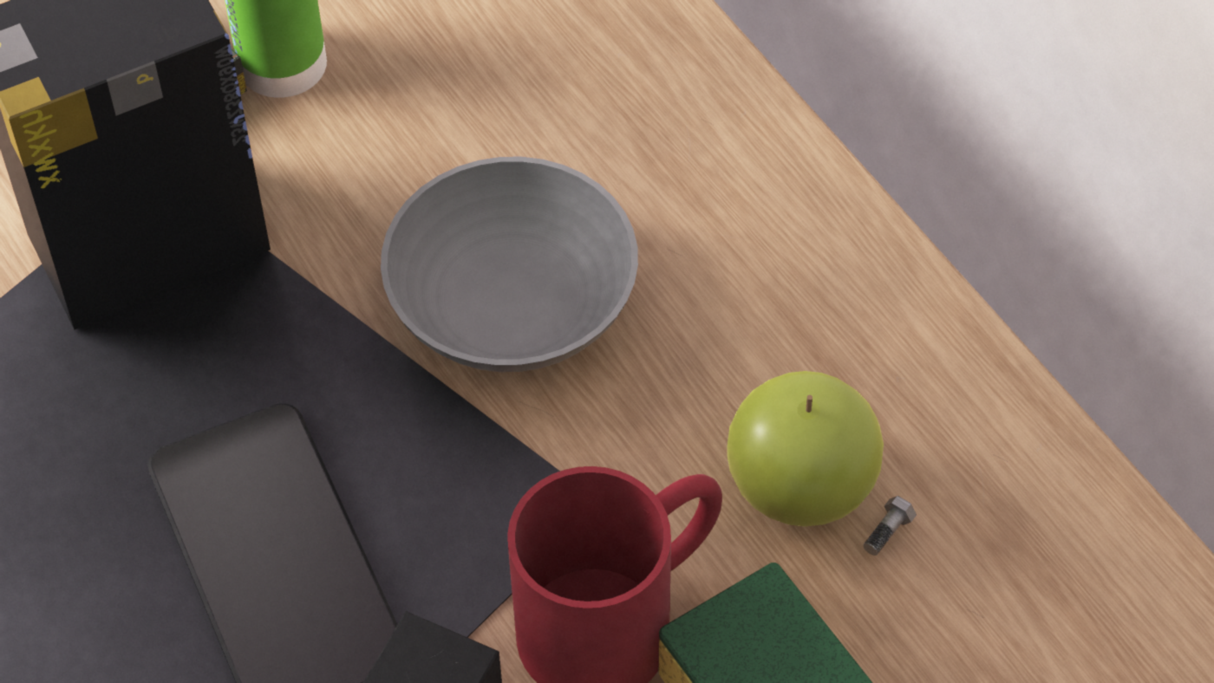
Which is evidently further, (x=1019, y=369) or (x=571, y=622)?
(x=1019, y=369)

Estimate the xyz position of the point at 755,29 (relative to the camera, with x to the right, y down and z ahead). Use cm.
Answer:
(9.1, -19.1, 164.2)

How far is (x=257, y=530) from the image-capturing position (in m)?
1.195

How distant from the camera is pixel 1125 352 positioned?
4.689 ft

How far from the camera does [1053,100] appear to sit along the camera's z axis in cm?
136.8

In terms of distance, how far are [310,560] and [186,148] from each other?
0.632 ft

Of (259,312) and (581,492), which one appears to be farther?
(259,312)

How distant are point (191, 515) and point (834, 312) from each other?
12.37 inches

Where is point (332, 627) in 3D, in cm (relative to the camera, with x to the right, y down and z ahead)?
(-11.9, 12.4, 116.7)

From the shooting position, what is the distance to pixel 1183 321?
136.0cm

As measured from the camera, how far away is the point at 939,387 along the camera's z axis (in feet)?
4.084

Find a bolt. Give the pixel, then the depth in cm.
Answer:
(890,523), 119.3 cm

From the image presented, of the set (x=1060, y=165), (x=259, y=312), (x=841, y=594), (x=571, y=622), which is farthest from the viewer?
(x=1060, y=165)

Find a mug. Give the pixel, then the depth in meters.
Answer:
(599, 559), 1.181 meters

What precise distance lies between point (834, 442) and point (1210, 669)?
0.190m

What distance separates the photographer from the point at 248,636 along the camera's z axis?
116.5 centimetres

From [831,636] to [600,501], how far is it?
0.368 ft

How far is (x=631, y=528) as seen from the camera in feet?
3.766

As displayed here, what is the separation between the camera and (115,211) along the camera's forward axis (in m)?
1.214
